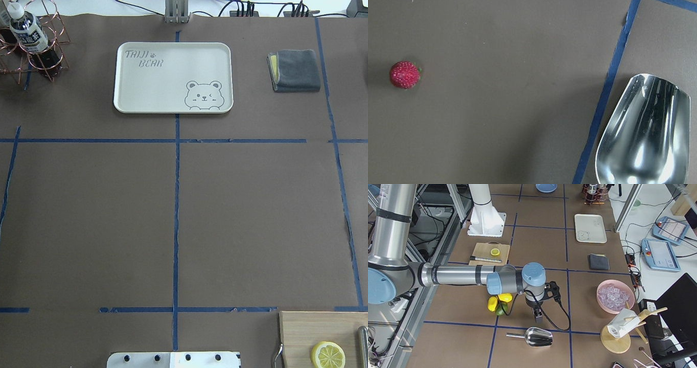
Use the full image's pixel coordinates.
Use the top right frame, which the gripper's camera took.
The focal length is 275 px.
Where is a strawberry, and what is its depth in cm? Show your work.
Pixel: (404, 75)
Endpoints: (393, 65), (413, 84)
Span in pixels = sqrt((413 - 393)^2 + (84 - 65)^2) = 28 px
Real span ≈ 3.1 cm
Depth = focal length * real span / span in pixels = 275 * 3.1 / 28 = 30.4 cm
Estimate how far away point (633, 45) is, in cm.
32.7
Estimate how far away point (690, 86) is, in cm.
32.6
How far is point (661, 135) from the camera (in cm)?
30.6
